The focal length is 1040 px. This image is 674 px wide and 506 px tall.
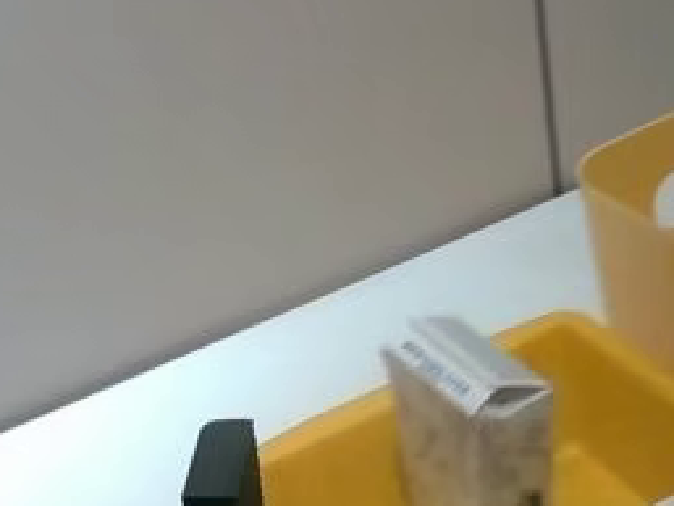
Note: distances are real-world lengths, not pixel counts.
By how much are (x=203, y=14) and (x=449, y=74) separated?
0.542 feet

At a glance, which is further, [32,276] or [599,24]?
[599,24]

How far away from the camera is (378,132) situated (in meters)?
0.61

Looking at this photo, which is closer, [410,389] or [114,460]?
[410,389]

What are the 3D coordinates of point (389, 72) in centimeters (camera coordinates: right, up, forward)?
(3.1, 10.3, 60.1)

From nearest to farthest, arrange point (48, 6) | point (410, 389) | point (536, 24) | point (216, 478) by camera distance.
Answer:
point (216, 478) < point (410, 389) < point (48, 6) < point (536, 24)

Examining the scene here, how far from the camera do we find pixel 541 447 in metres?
0.33

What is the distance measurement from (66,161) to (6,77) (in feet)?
0.16

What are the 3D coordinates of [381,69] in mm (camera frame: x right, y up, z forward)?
(26, 104, 597)

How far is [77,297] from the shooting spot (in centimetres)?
54.9

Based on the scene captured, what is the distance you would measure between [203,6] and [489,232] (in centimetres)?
24.9

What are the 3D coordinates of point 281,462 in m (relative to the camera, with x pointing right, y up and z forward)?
(-0.021, -0.080, 0.394)

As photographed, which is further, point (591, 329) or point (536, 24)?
point (536, 24)

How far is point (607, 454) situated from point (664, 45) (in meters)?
0.38

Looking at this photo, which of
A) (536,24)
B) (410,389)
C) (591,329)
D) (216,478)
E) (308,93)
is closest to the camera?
(216,478)

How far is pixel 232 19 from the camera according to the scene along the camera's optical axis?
1.761 feet

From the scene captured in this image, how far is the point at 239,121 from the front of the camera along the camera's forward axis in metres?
0.56

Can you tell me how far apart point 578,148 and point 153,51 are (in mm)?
314

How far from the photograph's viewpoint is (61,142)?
20.26 inches

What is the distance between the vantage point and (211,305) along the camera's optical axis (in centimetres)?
59.6

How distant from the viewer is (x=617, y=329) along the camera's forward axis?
1.486 ft

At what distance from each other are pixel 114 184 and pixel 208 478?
1.269ft

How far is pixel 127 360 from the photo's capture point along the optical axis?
0.58 meters
